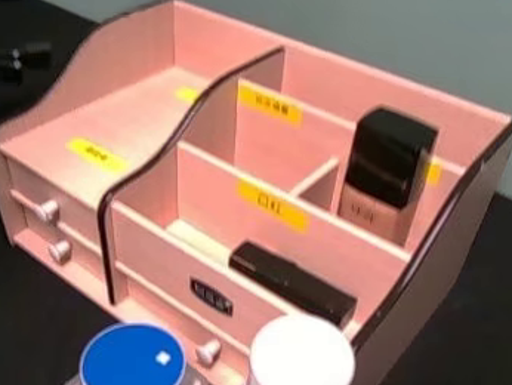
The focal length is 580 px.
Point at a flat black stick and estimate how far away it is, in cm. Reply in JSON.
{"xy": [290, 282], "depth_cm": 33.2}
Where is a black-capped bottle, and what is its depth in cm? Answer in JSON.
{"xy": [388, 166], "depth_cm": 30.5}
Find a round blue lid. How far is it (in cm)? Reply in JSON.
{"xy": [133, 376], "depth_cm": 29.0}
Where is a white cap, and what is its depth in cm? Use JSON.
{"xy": [302, 362], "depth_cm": 19.6}
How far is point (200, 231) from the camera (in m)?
0.388
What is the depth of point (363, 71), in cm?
37.8
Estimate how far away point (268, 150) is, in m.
0.394
